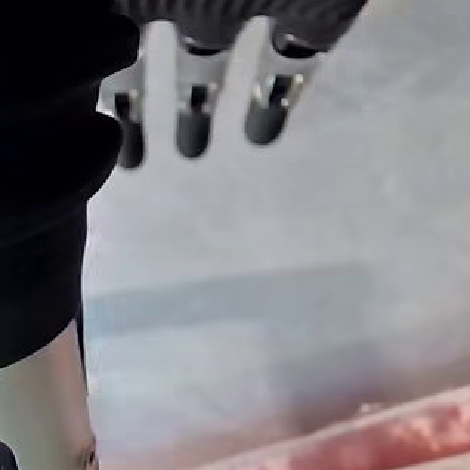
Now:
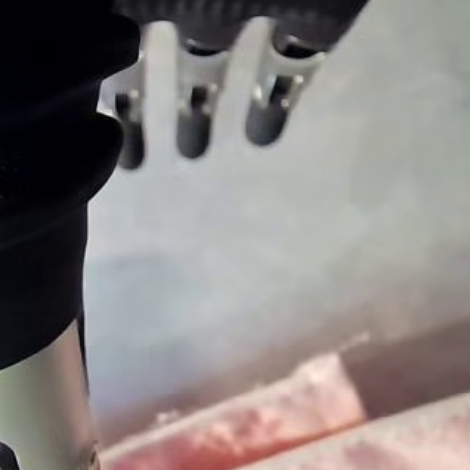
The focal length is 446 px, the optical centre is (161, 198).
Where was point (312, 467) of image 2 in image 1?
out of view
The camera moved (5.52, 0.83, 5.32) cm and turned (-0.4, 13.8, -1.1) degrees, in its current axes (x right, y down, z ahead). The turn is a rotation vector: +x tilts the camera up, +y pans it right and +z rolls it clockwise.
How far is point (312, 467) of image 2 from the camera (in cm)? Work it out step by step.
In image 1: out of view, so can't triangulate
Depth by eye ≈ 25.2 cm
